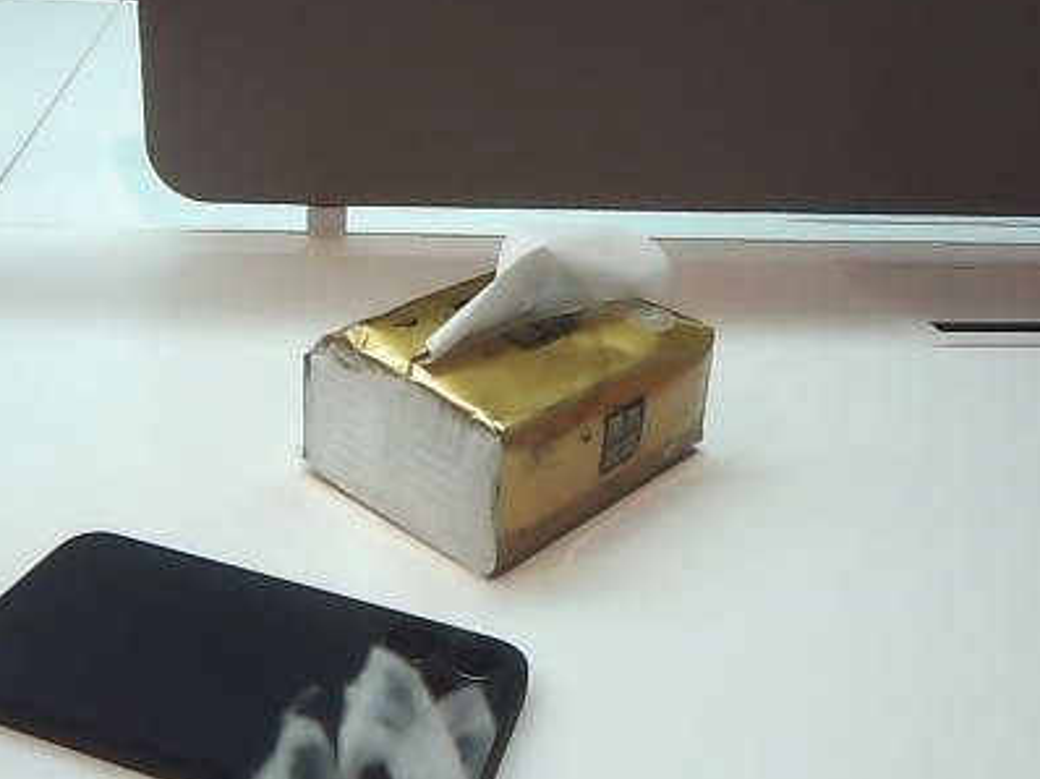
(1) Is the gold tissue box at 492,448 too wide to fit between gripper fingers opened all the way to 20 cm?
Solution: nope
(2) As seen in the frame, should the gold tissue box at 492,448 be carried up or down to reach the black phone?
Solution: down
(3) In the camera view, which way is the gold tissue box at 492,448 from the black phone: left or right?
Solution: right
